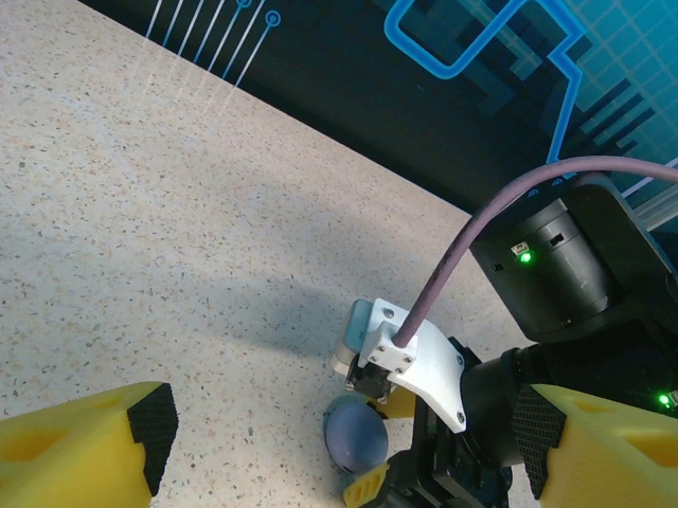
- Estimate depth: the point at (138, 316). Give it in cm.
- About 26.3cm.
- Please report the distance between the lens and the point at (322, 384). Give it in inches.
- About 12.6in.
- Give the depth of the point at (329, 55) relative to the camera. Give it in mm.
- About 520mm.
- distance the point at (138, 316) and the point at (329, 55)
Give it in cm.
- About 40.6cm.
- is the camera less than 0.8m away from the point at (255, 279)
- Yes.
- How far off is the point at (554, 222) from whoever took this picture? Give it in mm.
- About 179mm.
